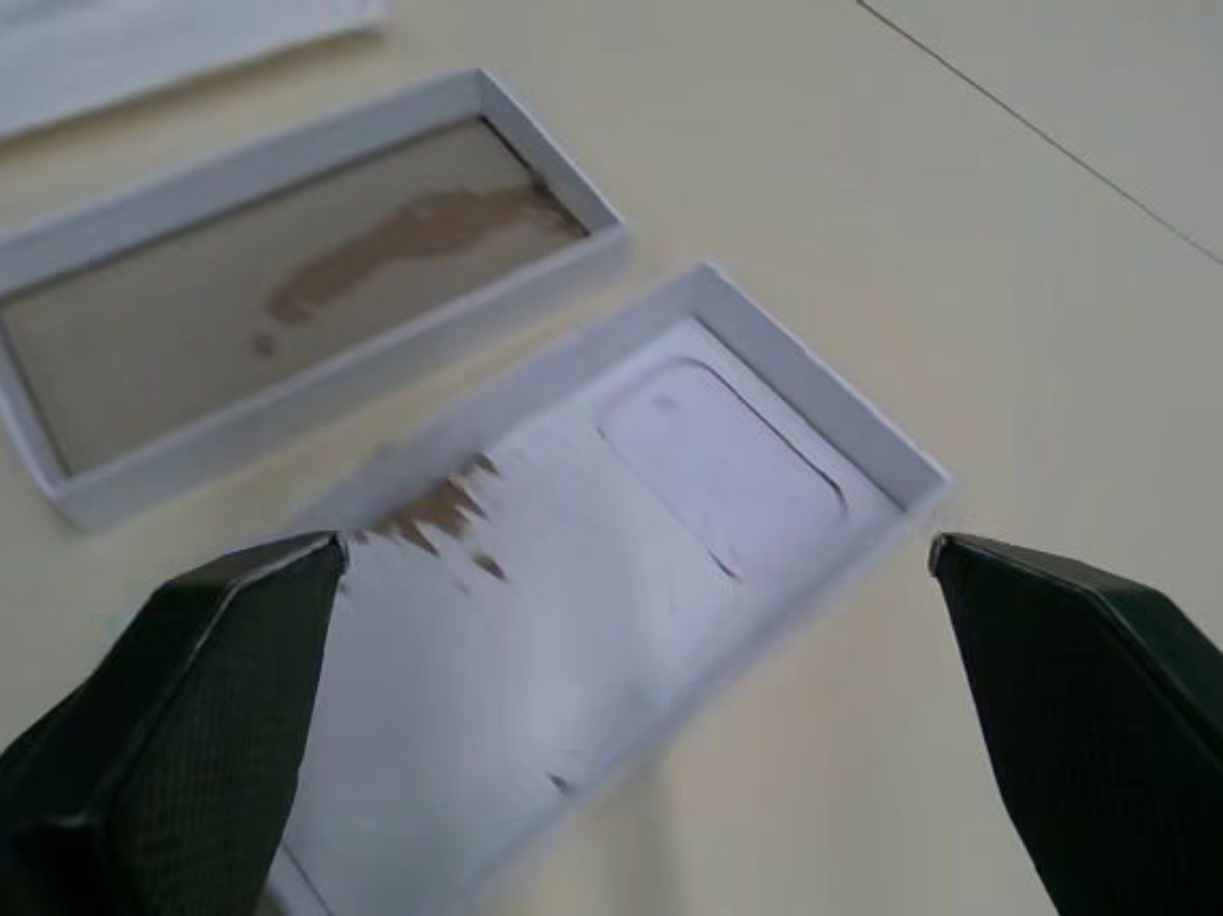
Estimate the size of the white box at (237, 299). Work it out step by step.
Actual size ≈ 18.9 cm
Edge pixels: (1, 406), (563, 154)
Size in pixels = sqrt((563 - 1)^2 + (406 - 154)^2) = 616 px
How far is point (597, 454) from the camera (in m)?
0.241
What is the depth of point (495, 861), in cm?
18.7
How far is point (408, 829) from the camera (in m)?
0.189
